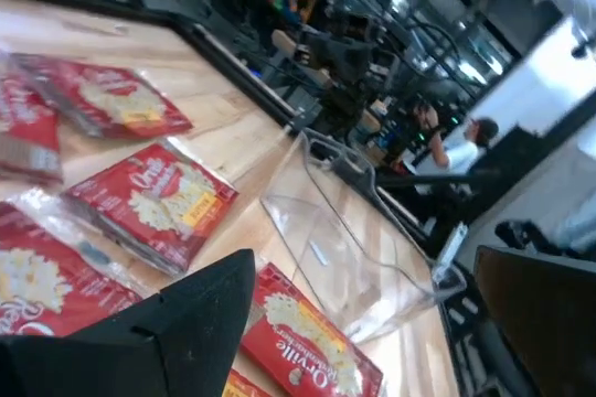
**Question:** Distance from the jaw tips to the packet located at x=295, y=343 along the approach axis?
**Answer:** 14.2cm.

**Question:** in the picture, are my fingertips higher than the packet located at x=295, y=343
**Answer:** Yes.

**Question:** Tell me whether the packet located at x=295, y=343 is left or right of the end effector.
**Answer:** Left for the packet located at x=295, y=343.

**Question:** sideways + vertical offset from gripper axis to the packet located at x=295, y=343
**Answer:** Go 4.0cm left and 15.6cm down.

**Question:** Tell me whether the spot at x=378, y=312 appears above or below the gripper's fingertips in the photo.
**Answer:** The spot at x=378, y=312 appears below the gripper's fingertips in the photo.

